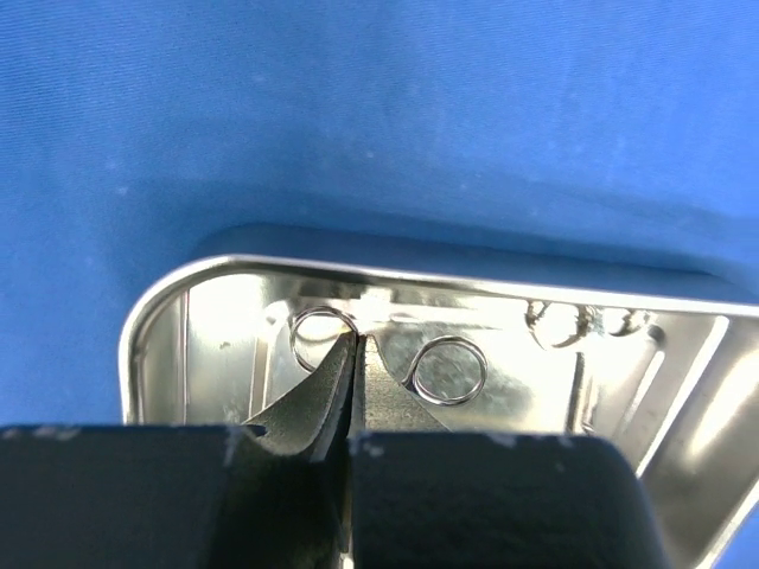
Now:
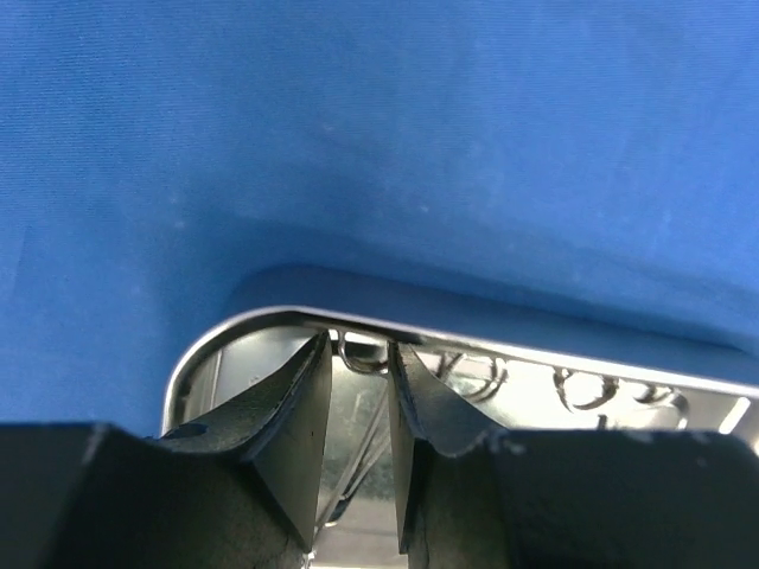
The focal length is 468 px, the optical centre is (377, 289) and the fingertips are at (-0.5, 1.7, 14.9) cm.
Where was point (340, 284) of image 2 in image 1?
[293, 239]
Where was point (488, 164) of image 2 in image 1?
[428, 102]
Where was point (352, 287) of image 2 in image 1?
[306, 238]
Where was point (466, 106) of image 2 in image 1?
[399, 43]
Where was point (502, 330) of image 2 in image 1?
[459, 270]
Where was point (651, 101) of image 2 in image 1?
[590, 21]
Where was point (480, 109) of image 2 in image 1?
[414, 45]
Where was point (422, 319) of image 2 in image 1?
[376, 262]
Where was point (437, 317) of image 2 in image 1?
[391, 259]
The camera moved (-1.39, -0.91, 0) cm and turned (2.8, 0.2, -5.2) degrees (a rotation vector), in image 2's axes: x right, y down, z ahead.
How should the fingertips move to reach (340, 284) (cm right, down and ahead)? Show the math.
Match in image 1: (293, 239)
Lens distortion: small
Without the rotation = (293, 239) rotated by (-2.8, -0.2, 5.2) degrees = (296, 255)
Parallax in x = 296 − 340 = -44 px
Pixels from centre = 296 − 377 = -81 px
Depth = (focal length × move right − pixels from centre × move ahead) / parallax = (468 × (-1.39) − (-81) × 0) / (-44) = (-650.52 − 0) / (-44) = -650.52 / (-44) = 14.8 cm
Right of the camera = (x − centre x) × depth / focal length = (340 − 377) × 14.8 / 468 = -1.2 cm
Down from the camera = (y − centre y) × depth / focal length = (284 − 289) × 14.8 / 468 = -0.2 cm
From the fingertips = (right, down, depth) − fingertips = (-1.2, -0.2, 14.8) − (-0.5, 1.7, 14.9) = (-0.7, -1.9, -0.1) cm
Is that point where the fingertips would close? maybe
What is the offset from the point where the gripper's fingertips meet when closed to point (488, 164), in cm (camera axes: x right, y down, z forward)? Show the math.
Match in image 1: (428, 102)
Lens distortion: small
Without the rotation = (428, 102) rotated by (-2.8, -0.2, 5.2) degrees = (441, 133)
Parallax in x = 441 − 488 = -47 px
Pixels from centre = 441 − 377 = 64 px
Depth = (focal length × move right − pixels from centre × move ahead) / parallax = (468 × (-1.39) − 64 × 0) / (-47) = (-650.52 − 0) / (-47) = -650.52 / (-47) = 13.8 cm
Right of the camera = (x − centre x) × depth / focal length = (488 − 377) × 13.8 / 468 = 3.3 cm
Down from the camera = (y − centre y) × depth / focal length = (164 − 289) × 13.8 / 468 = -3.7 cm
From the fingertips = (right, down, depth) − fingertips = (3.3, -3.7, 13.8) − (-0.5, 1.7, 14.9) = (3.8, -5.4, -1.1) cm
Is that point where the fingertips would close? no
